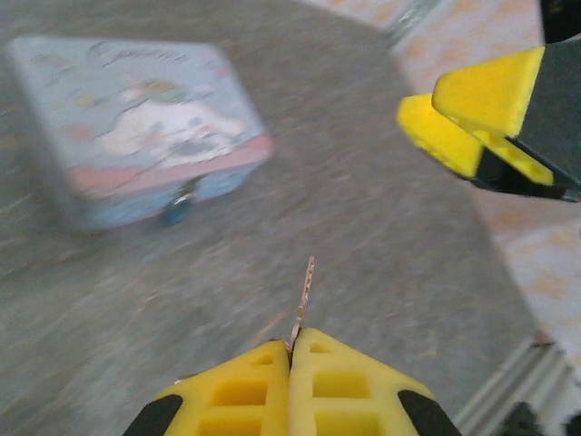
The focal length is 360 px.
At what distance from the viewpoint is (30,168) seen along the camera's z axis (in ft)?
0.92

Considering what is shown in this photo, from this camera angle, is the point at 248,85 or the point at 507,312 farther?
the point at 507,312

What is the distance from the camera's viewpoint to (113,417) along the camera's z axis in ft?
0.80

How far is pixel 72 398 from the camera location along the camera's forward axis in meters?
0.24

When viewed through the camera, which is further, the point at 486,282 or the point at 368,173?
the point at 486,282

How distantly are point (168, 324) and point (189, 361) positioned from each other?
3.4 centimetres

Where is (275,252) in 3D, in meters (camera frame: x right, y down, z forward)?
(-0.011, 0.035, 0.382)

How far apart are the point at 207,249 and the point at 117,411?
5.77 inches

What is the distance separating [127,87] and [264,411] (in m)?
0.28

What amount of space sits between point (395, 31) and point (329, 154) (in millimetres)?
496

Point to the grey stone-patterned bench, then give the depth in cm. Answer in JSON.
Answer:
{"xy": [390, 272], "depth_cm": 47.5}

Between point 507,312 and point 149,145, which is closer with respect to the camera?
point 149,145

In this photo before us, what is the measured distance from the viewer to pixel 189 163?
27.6 centimetres

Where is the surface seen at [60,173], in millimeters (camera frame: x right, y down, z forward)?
(-154, -31, 242)

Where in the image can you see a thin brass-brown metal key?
(306, 287)

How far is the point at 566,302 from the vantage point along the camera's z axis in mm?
646

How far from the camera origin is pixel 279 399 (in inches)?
2.49

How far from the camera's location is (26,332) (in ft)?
0.78

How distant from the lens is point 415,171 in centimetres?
62.7
